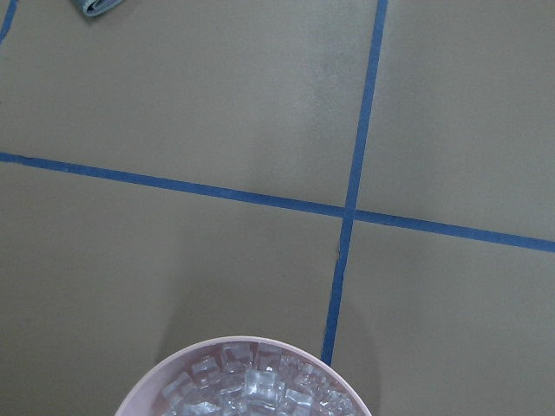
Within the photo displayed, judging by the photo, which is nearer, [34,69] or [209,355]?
[209,355]

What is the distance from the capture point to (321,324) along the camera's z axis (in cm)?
37.0

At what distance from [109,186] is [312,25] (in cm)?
26.5

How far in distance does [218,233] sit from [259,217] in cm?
4.3

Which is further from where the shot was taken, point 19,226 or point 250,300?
point 19,226

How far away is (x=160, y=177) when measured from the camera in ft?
1.320

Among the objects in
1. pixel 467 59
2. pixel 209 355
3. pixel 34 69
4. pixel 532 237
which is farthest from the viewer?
pixel 34 69

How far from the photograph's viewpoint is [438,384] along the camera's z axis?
35.6cm

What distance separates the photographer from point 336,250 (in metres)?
0.379

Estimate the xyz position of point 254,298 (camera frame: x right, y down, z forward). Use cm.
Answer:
(-2.3, 8.7, 37.8)

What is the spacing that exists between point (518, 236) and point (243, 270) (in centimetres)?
25.7

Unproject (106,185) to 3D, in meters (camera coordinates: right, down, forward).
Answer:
(-0.174, -0.022, 0.405)

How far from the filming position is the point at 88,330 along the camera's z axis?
15.13 inches

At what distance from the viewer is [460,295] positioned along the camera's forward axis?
366 millimetres

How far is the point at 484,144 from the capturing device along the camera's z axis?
1.261ft

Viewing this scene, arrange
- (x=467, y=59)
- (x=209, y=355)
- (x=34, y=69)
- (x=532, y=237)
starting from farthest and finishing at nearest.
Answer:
(x=34, y=69) → (x=467, y=59) → (x=532, y=237) → (x=209, y=355)

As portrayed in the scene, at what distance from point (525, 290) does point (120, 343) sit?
0.378 metres

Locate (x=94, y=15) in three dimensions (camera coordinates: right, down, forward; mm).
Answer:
(-199, -207, 431)

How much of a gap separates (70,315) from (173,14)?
0.326 metres

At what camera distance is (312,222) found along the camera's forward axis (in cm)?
38.5

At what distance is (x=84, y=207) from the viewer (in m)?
0.403

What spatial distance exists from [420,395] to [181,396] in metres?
0.207

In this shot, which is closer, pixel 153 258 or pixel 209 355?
pixel 209 355
